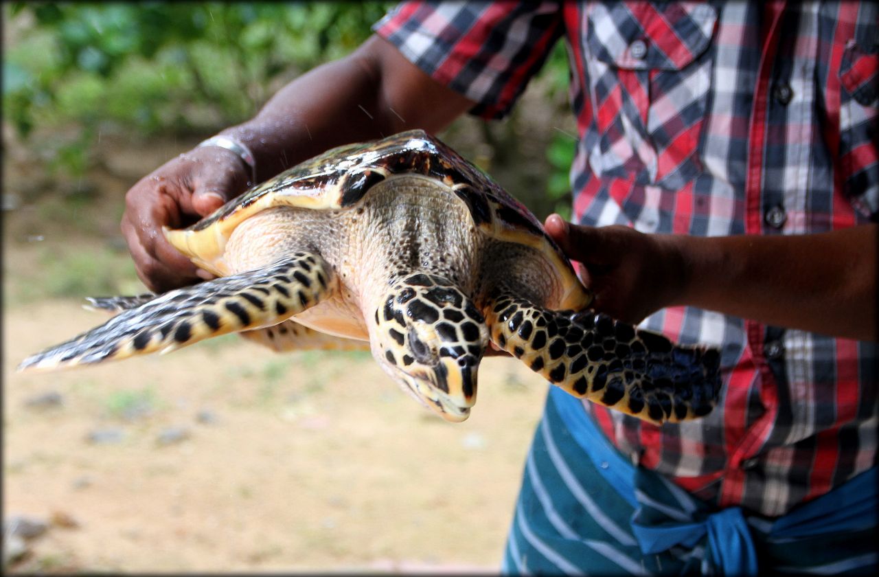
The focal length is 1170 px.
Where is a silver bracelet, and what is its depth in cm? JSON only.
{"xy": [234, 149], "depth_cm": 101.0}
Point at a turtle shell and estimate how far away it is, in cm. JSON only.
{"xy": [366, 172], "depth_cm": 102.7}
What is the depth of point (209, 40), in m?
1.304
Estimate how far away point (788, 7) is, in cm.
120.6
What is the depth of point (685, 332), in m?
1.289
